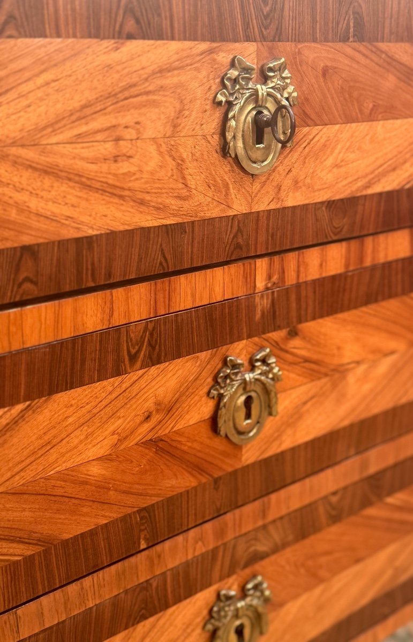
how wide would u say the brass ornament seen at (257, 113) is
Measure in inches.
2.0 in
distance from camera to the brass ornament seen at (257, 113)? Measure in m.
0.695 m
